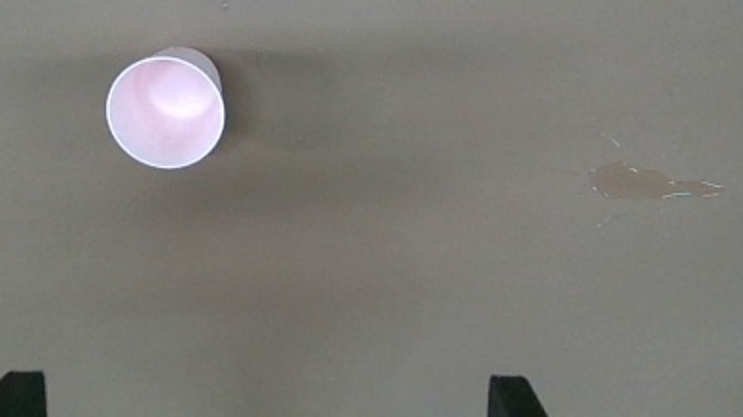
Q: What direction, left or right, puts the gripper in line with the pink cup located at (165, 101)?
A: left
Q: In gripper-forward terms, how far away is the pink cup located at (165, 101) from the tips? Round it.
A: ~40 cm
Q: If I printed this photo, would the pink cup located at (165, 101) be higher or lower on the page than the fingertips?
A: higher
